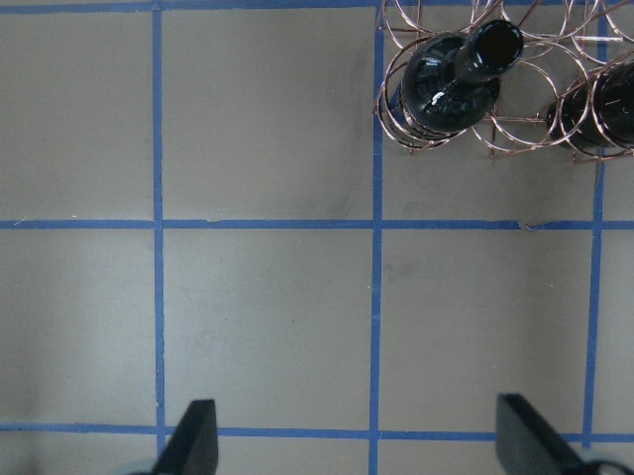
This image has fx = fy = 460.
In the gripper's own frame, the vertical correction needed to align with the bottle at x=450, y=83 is 14.8 centimetres up.
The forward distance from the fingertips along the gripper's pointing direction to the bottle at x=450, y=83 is 16.3 centimetres.
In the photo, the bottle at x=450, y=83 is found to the right of the gripper.
